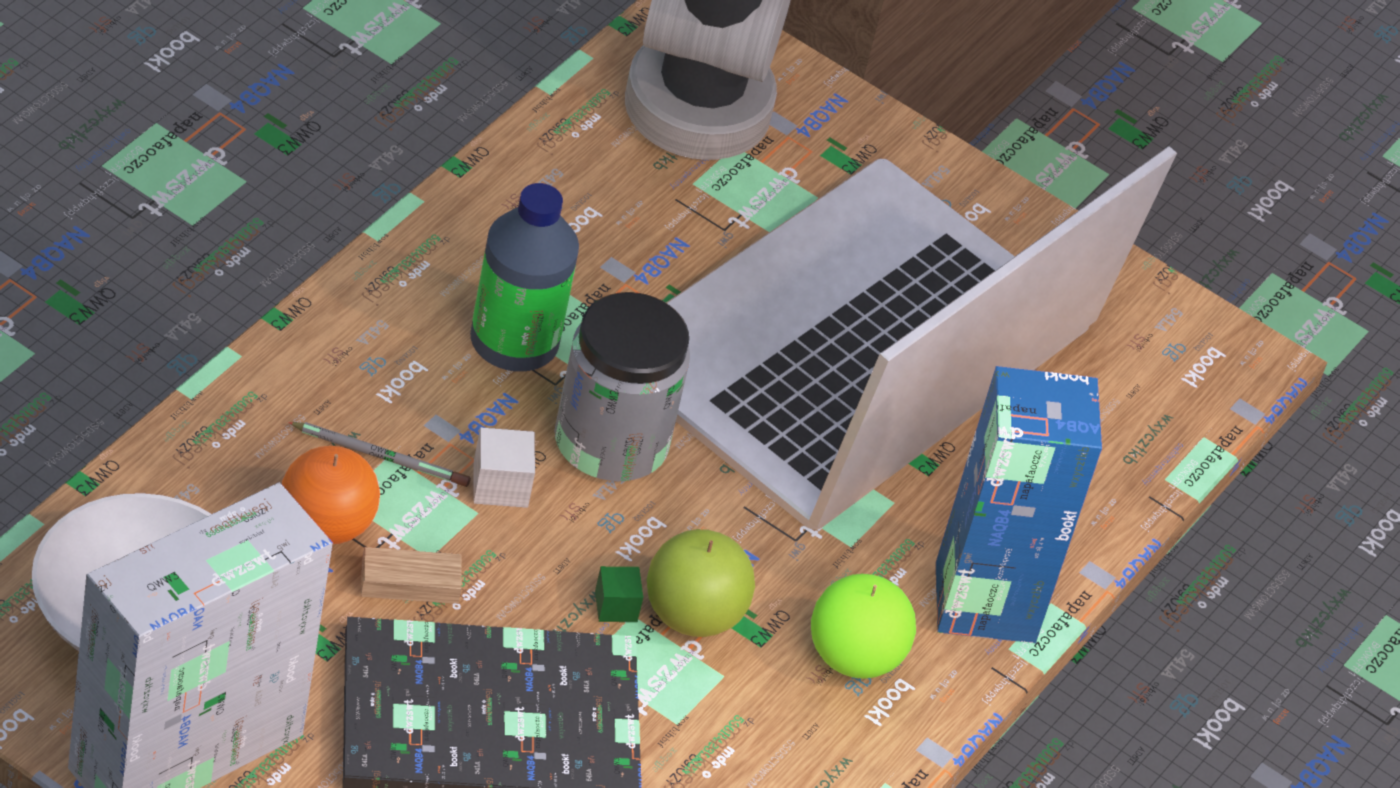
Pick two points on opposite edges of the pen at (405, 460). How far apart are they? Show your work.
Real size ≈ 13.3 cm
Edges: (289, 422), (469, 482)
Apparent size = √((469 − 289)² + (482 − 422)²) = 190 px
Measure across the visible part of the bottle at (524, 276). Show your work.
Real size ≈ 6.4 cm
Edges: (482, 268), (571, 285)
Apparent size = √((571 − 482)² + (285 − 268)²) = 91 px
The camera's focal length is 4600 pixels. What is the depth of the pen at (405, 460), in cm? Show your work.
Depth = focal length × real size ÷ apparent size = 4600 × 13.3 ÷ 190 = 322.0 cm
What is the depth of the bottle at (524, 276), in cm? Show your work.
Depth = focal length × real size ÷ apparent size = 4600 × 6.4 ÷ 91 = 323.5 cm
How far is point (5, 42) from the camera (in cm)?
446.2
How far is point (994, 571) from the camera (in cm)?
312.9
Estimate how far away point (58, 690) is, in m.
3.03
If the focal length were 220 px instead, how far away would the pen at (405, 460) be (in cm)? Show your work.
Depth = focal length × real size ÷ apparent size = 220 × 13.3 ÷ 190 = 15.4 cm
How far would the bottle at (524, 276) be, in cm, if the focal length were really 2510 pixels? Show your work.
Depth = focal length × real size ÷ apparent size = 2510 × 6.4 ÷ 91 = 176.5 cm
